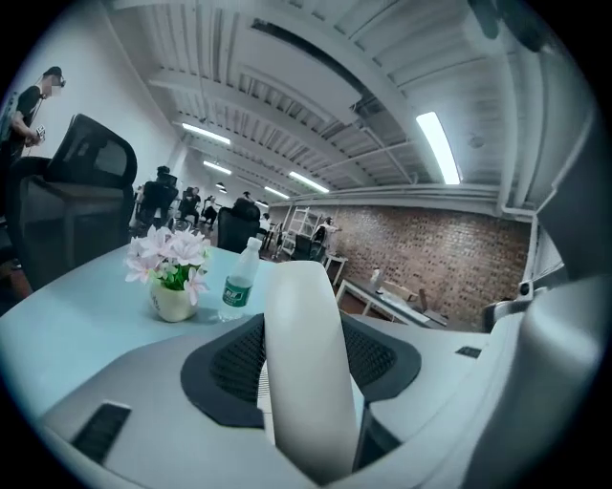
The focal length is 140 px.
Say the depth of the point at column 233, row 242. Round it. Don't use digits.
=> one hundred twenty-eight centimetres
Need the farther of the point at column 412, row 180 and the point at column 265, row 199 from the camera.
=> the point at column 265, row 199
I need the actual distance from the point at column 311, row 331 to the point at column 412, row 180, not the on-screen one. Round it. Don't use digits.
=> three hundred twenty-eight centimetres
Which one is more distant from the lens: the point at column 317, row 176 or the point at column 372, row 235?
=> the point at column 317, row 176
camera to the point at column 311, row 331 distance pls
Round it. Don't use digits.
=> eight centimetres
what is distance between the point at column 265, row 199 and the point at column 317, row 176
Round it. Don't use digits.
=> two hundred nineteen centimetres
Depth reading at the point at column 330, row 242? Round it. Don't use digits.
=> three hundred ninety-three centimetres
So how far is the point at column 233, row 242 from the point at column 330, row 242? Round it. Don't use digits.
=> two hundred ninety-eight centimetres
